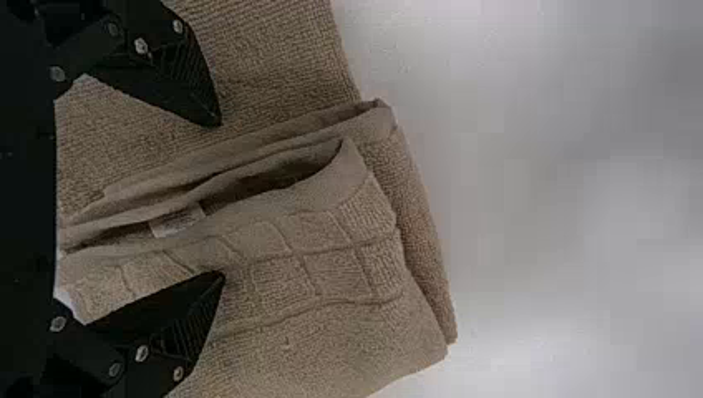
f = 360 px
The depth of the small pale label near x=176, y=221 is 20.0cm.
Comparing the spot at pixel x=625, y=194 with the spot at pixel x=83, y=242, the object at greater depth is the spot at pixel x=625, y=194.
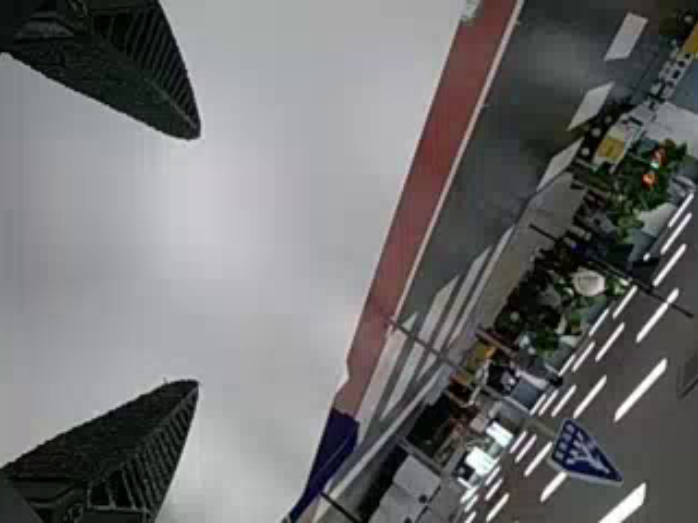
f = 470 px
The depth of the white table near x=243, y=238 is 36.1cm.
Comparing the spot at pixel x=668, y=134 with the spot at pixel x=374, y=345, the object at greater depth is the spot at pixel x=668, y=134.
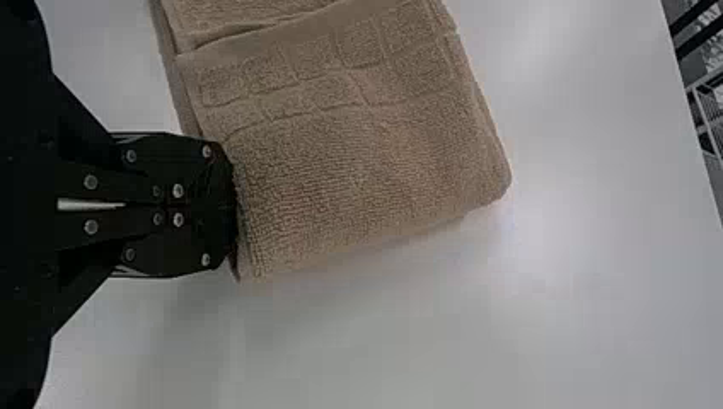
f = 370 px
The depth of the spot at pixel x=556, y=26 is 42.2cm.
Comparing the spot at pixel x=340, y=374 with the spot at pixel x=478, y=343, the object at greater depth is the spot at pixel x=478, y=343.
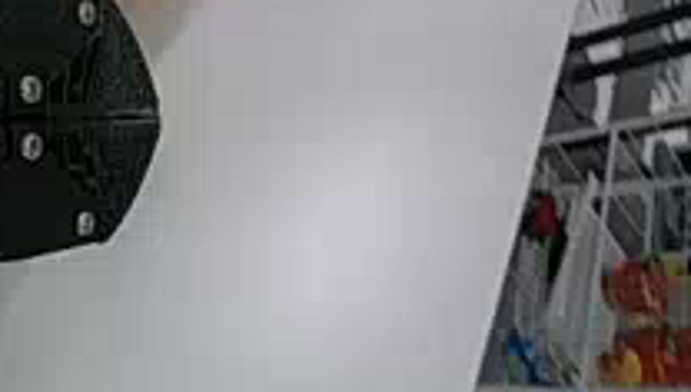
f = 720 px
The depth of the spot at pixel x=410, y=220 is 41.8cm.
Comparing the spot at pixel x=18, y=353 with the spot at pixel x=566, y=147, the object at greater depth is the spot at pixel x=566, y=147.
